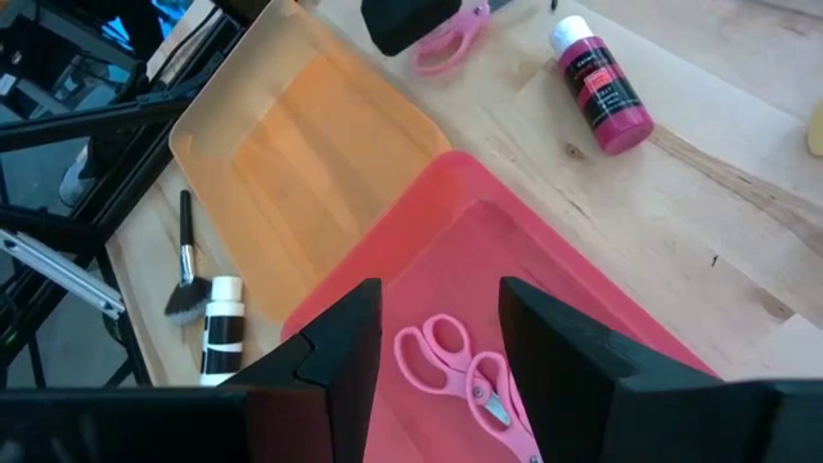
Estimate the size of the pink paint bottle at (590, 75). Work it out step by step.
Actual size ≈ 10.2 cm
Edges: (558, 23), (634, 146)
Size in pixels = √((634 - 558)² + (146 - 23)²) = 145 px
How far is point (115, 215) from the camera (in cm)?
53.1
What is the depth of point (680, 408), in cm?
4.8
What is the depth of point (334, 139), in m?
0.41
